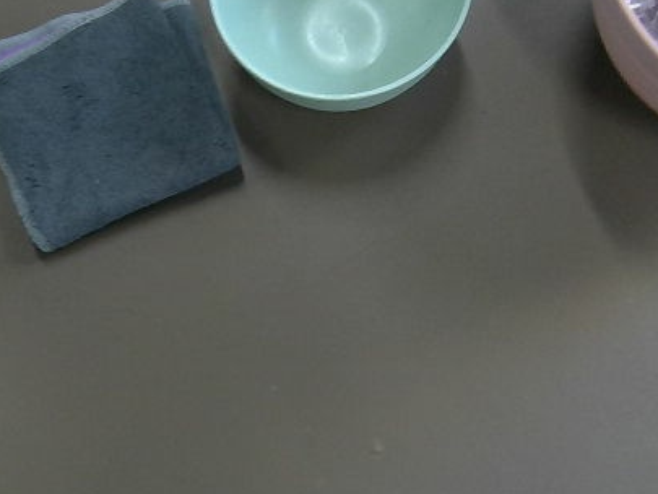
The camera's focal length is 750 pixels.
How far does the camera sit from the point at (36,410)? 0.395 m
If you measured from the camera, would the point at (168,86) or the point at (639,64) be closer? the point at (639,64)
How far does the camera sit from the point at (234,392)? 0.395 m
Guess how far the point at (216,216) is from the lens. 0.419 m
